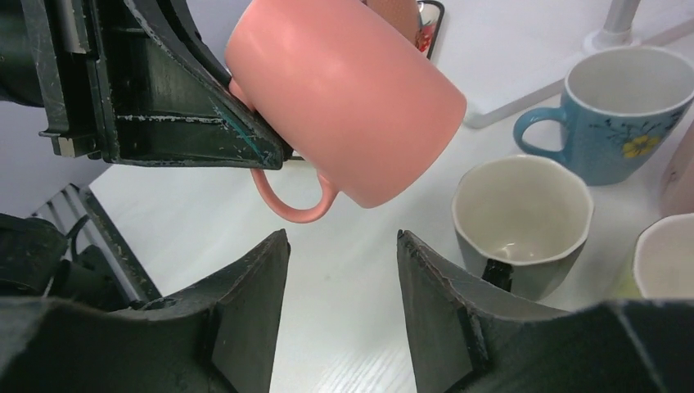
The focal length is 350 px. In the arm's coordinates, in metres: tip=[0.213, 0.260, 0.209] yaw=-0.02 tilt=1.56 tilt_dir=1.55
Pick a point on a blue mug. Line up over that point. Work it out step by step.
Blue mug: pixel (628, 94)
Spot straight below the gripper: (415, 356)
Gap right in the picture ≈ 0.213 m
Gap up in the picture ≈ 0.172 m
Picture right, in the arm's axes = (cos(yaw), sin(yaw)) = (cos(-0.02), sin(-0.02)) = (1.000, -0.020)
Picture up, in the arm's axes = (-sin(yaw), cos(yaw)) = (0.020, 1.000)
Move = gap right × picture right + gap up × picture up = 0.213 × (1.000, -0.020) + 0.172 × (0.020, 1.000) = (0.216, 0.168) m
Goal = tip + move = (0.213, 0.260) + (0.216, 0.168) = (0.429, 0.428) m
Distance to move = √(0.216² + 0.168²) = 0.274 m
Lined up to begin with (within 0.02 m)? 0.274 ≥ 0.02, so no
